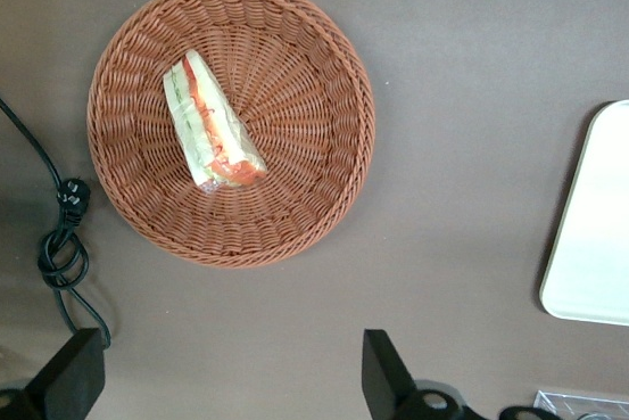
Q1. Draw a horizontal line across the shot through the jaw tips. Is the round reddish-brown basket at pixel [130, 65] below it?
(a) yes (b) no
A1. b

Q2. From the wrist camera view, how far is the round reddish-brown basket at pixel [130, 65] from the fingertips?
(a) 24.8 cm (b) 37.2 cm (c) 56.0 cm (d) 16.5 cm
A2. b

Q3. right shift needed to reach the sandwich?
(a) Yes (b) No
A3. b

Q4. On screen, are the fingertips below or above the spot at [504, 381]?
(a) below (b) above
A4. b

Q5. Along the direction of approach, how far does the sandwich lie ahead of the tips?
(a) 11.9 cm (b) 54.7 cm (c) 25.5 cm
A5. c

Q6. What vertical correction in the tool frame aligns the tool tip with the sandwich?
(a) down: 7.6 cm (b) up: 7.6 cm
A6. b

